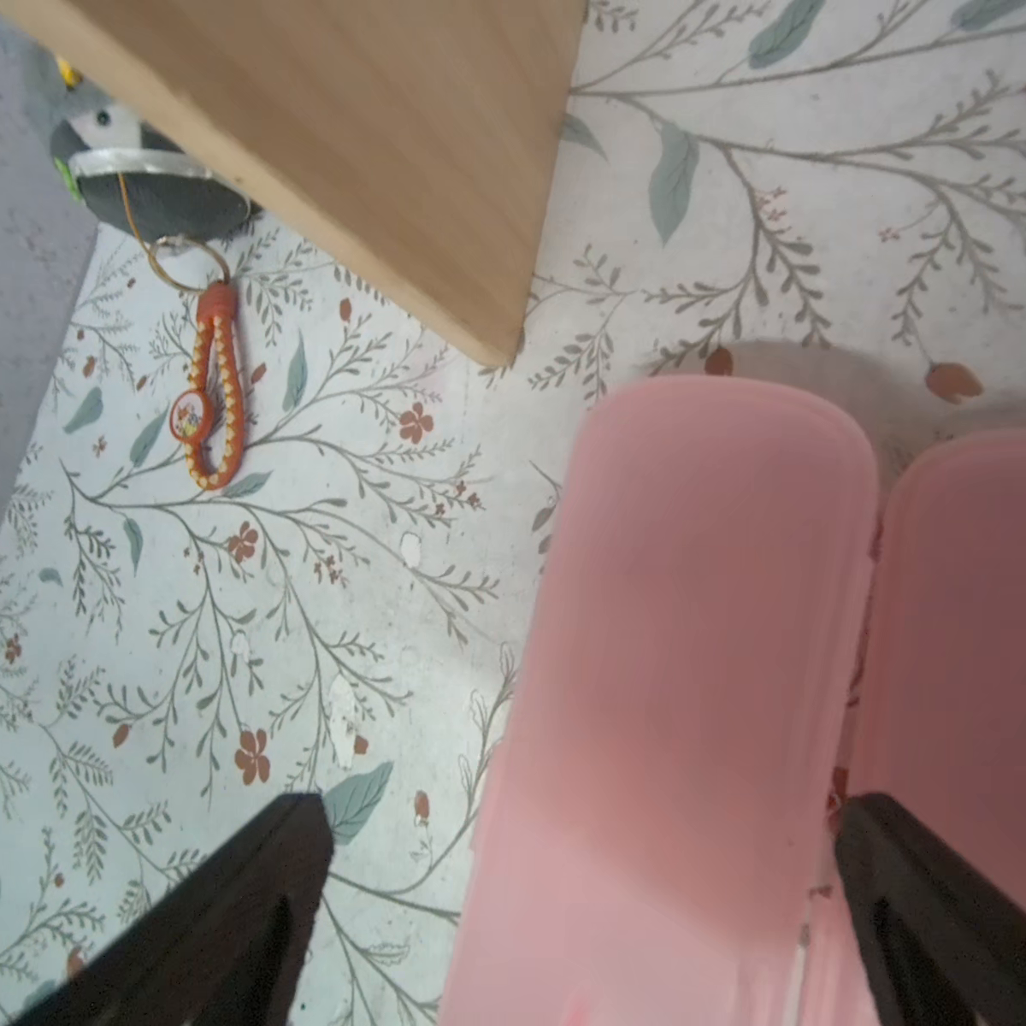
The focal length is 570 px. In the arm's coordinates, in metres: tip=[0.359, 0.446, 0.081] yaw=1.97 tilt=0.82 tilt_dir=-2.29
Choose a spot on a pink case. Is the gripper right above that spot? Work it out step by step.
Pink case: at (650, 835)
Where the gripper would land: (682, 773)
Gap right in the image ≈ -0.009 m
Gap up in the image ≈ -0.014 m
Image right, in the arm's axes = (cos(yaw), sin(yaw)) = (cos(1.97), sin(1.97)) = (-0.389, 0.921)
Image up, in the arm's axes = (-sin(yaw), cos(yaw)) = (-0.921, -0.389)
Move = gap right × image right + gap up × image up = -0.009 × (-0.389, 0.921) + (-0.014) × (-0.921, -0.389) = (0.016, -0.003) m
New position = tip + move = (0.359, 0.446) + (0.016, -0.003) = (0.375, 0.443) m
Length of the move = √(0.016² + (-0.003)²) = 0.016 m
Lined up (within 0.02 m)? 0.016 < 0.02, so yes
